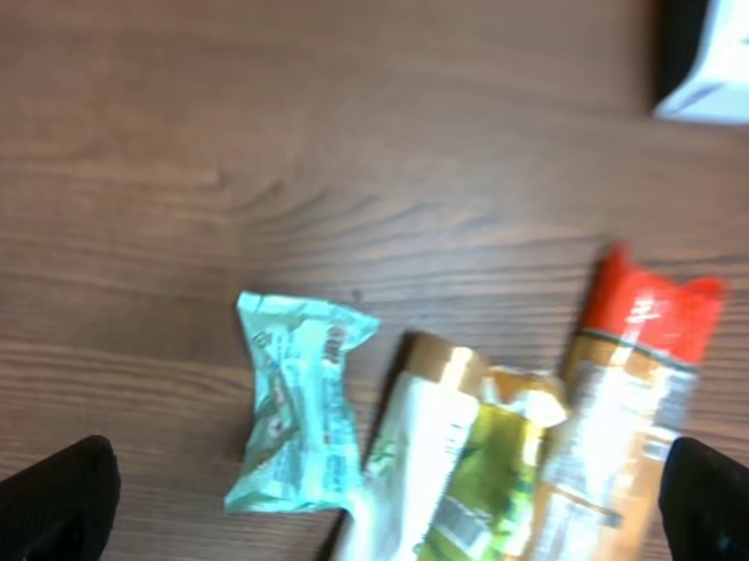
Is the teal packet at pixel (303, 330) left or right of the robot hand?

left

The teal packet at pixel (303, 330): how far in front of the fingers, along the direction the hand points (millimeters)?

189

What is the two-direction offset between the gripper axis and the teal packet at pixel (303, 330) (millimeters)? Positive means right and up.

-45, -86

